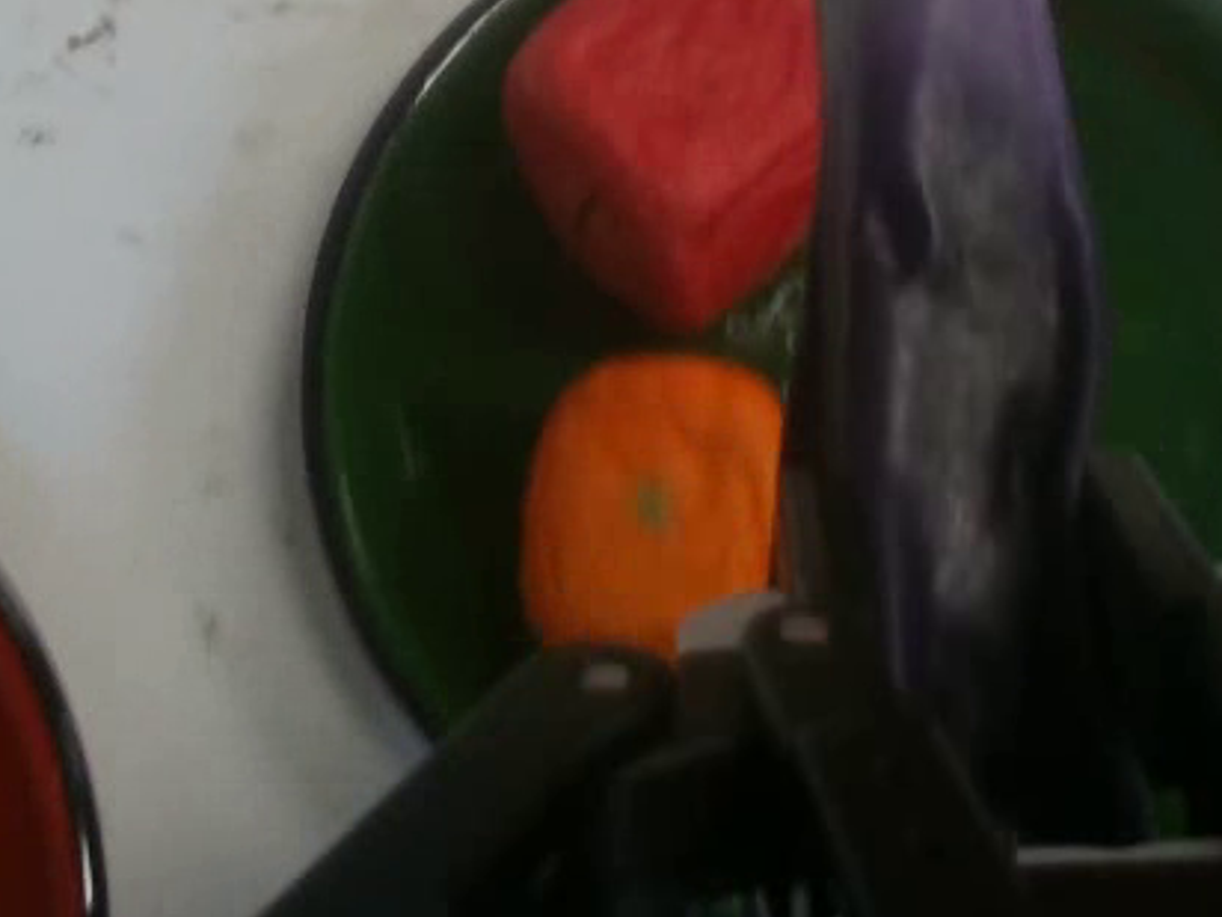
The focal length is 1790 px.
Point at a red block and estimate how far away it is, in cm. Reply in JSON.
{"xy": [668, 90], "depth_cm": 33.2}
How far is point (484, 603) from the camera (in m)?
0.352
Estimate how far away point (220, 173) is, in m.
0.385
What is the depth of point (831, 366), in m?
0.167
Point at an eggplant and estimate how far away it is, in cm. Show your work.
Pixel: (938, 431)
Edge pixels: (811, 269), (1092, 247)
Span in pixels = √((1092 − 811)² + (269 − 247)²) = 282 px
Actual span ≈ 2.7 cm
Depth = focal length × actual span ÷ span in pixels = 1790 × 2.7 ÷ 282 = 17.1 cm
